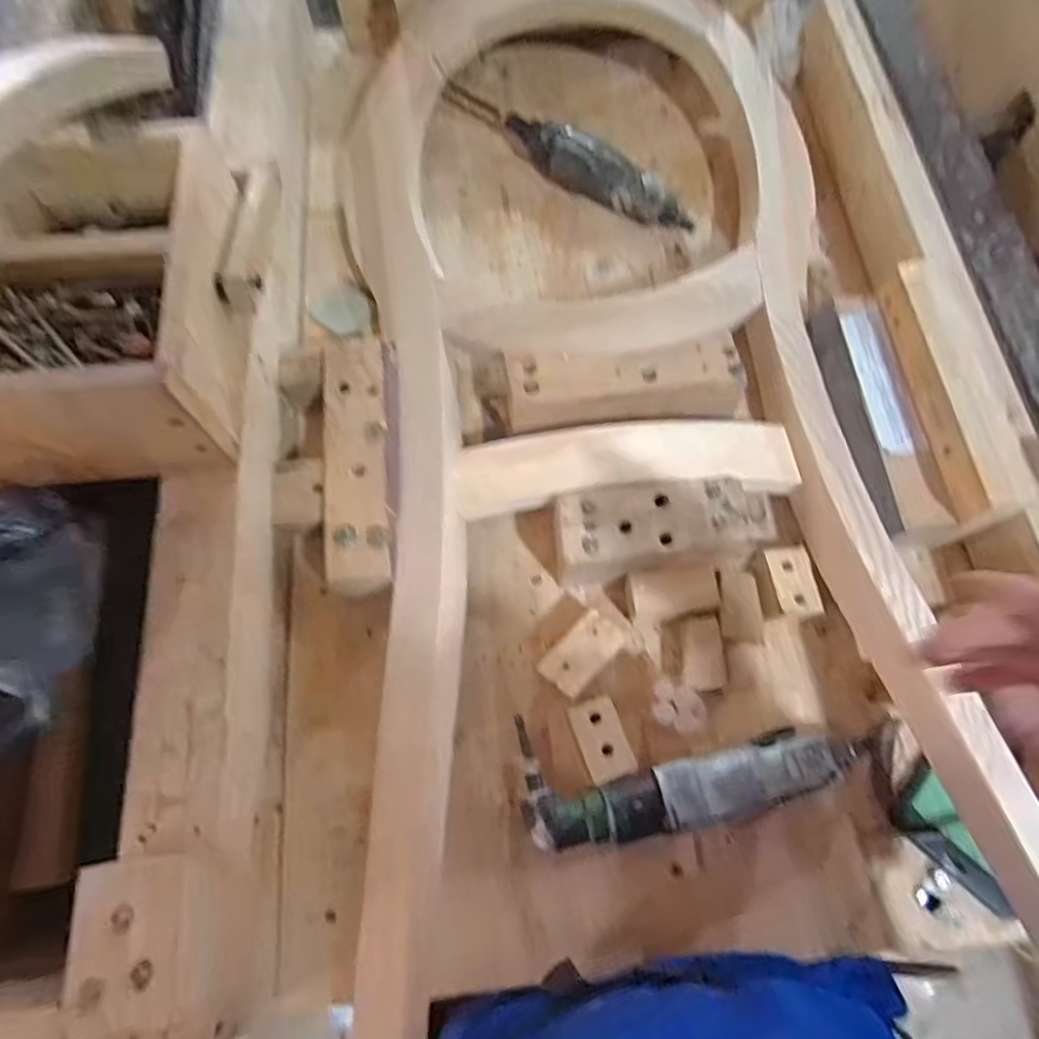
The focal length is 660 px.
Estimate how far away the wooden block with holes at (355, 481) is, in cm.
55.9
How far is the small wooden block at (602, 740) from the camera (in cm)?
49.8
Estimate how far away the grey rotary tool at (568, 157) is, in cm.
70.4
